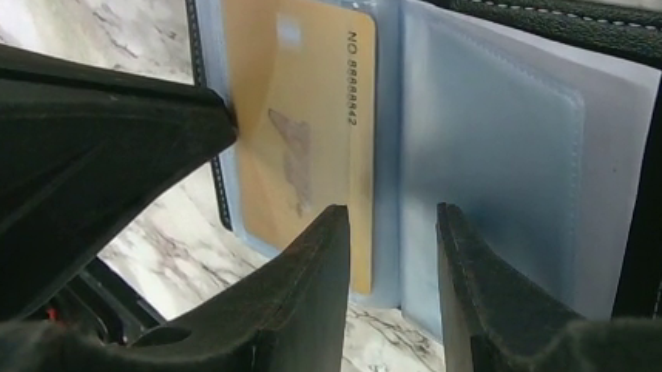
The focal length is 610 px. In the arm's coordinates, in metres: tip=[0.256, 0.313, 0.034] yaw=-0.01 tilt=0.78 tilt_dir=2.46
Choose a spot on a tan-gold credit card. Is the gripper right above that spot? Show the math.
Tan-gold credit card: at (300, 54)
Spot straight below the gripper: (418, 198)
Offset right in the picture ≈ -0.033 m
Offset up in the picture ≈ 0.034 m
Picture right, in the arm's axes = (cos(yaw), sin(yaw)) = (cos(-0.01), sin(-0.01)) = (1.000, -0.010)
Picture up, in the arm's axes = (-sin(yaw), cos(yaw)) = (0.010, 1.000)
Move = offset right · picture right + offset up · picture up = -0.033 · (1.000, -0.010) + 0.034 · (0.010, 1.000) = (-0.033, 0.034) m
New position = tip + move = (0.256, 0.313) + (-0.033, 0.034) = (0.223, 0.347) m
Distance to move = √((-0.033)² + 0.034²) = 0.047 m
Lined up (within 0.02 m)? 0.047 ≥ 0.02, so no
